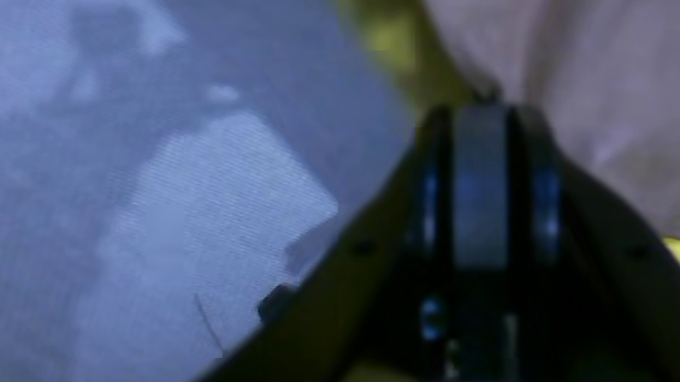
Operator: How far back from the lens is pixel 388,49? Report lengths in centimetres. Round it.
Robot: Approximately 14 cm
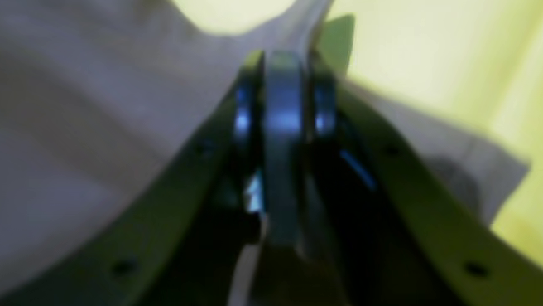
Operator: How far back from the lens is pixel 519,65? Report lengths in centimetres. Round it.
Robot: Approximately 16 cm
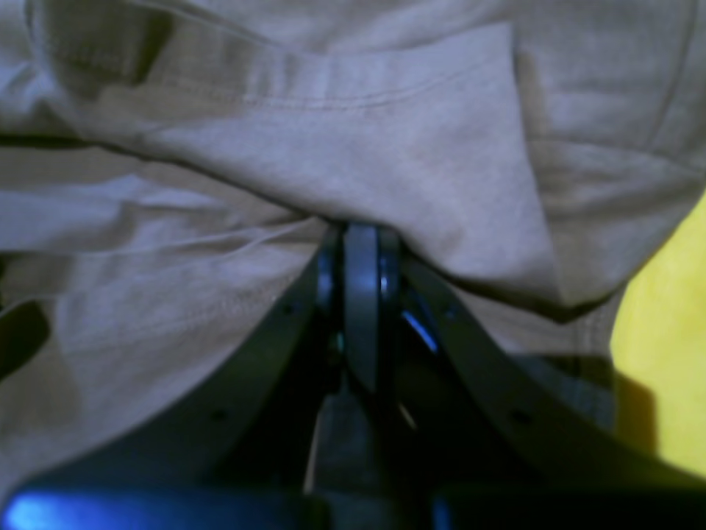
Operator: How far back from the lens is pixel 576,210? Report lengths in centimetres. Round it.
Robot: Approximately 10 cm
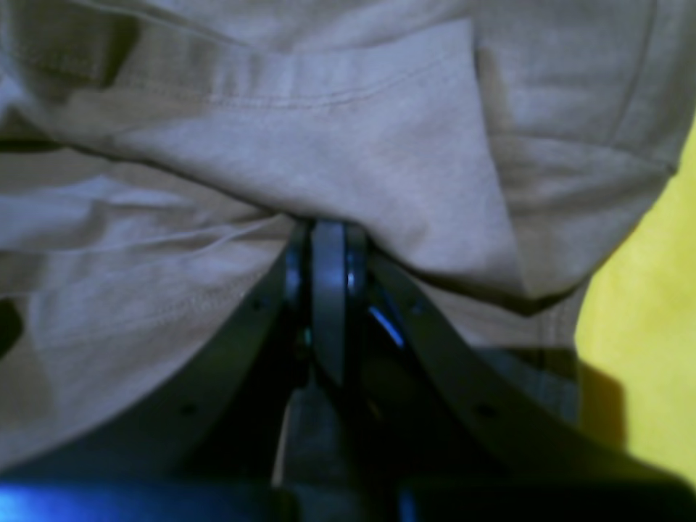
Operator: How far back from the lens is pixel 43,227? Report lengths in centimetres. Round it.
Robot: Approximately 12 cm
